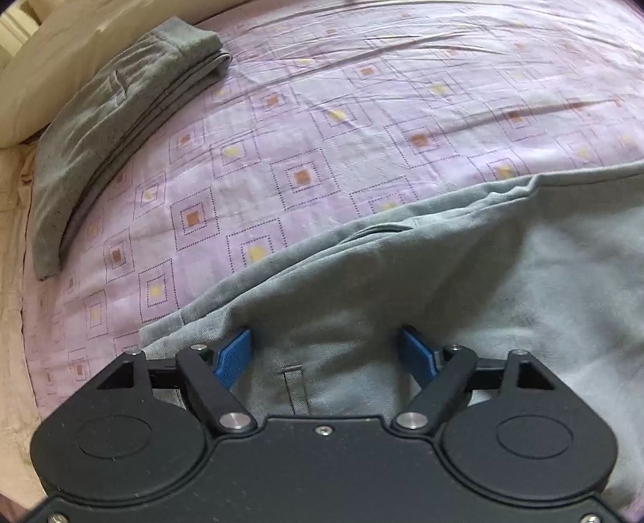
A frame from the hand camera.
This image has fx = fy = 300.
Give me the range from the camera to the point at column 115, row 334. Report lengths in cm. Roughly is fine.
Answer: Close to 19 cm.
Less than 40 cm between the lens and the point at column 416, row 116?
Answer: Yes.
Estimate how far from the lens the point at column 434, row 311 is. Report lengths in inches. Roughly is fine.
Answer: Close to 5 in.
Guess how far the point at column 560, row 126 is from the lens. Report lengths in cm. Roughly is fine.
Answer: Roughly 16 cm.
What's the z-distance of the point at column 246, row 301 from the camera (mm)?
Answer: It's 136 mm away.
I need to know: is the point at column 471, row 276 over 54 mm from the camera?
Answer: Yes.
